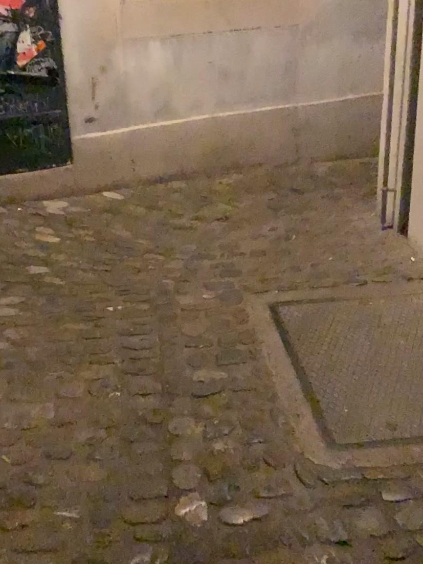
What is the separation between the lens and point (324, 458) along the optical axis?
84.1 inches

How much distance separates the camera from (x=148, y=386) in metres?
2.50

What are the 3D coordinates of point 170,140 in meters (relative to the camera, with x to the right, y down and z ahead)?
(-0.22, -0.76, 4.38)

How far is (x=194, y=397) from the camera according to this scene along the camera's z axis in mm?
2440

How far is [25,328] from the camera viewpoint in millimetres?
2811

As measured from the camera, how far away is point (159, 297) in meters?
3.06

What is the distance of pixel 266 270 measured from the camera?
326 cm

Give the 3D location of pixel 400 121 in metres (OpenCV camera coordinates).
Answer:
(0.80, -0.67, 3.46)

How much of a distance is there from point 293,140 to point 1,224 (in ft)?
6.09

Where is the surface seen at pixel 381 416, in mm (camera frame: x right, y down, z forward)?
(472, 374, 2286)

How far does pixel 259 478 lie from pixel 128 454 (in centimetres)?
36

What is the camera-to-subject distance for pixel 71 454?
7.14 ft

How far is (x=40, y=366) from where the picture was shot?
2.58 meters

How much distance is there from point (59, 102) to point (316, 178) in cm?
148

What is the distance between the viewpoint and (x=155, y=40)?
420 centimetres

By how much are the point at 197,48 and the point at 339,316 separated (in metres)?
2.10
